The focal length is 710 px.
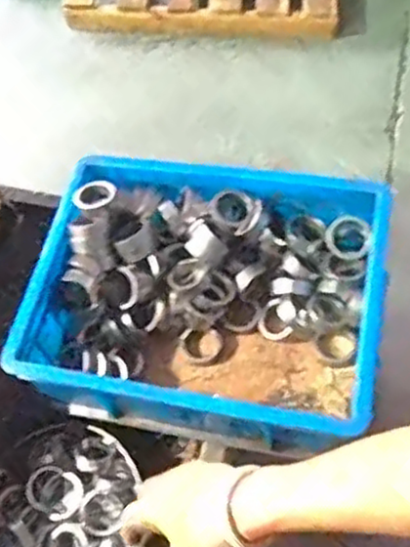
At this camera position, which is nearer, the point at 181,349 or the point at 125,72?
the point at 181,349

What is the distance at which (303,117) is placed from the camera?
6.296ft

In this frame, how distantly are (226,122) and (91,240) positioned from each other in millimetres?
1373

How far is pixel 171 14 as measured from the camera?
194.1 cm

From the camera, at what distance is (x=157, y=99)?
208.1cm

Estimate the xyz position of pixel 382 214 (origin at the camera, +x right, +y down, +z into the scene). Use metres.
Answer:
(0.175, -0.059, 0.710)

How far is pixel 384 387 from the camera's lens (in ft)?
5.122

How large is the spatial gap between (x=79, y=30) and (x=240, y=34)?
0.484m

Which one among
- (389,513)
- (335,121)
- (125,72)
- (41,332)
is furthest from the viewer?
(125,72)

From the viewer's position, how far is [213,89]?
2014mm

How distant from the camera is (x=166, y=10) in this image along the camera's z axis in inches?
77.96

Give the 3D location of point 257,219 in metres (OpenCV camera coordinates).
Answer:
(0.055, -0.058, 0.750)

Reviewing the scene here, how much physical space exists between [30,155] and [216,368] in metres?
0.961

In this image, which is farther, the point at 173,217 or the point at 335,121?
the point at 335,121

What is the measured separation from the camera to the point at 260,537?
0.534 meters

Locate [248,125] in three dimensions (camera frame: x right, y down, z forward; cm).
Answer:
(12.4, -42.4, 201.4)

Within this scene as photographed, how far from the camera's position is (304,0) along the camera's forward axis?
6.305ft

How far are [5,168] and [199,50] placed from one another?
0.716 meters

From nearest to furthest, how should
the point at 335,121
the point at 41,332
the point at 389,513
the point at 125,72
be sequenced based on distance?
the point at 389,513, the point at 41,332, the point at 335,121, the point at 125,72

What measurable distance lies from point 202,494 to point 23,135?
1.158 metres

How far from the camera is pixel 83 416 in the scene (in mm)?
768

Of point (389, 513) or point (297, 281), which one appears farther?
point (297, 281)

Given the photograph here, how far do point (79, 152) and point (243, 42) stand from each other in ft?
2.134
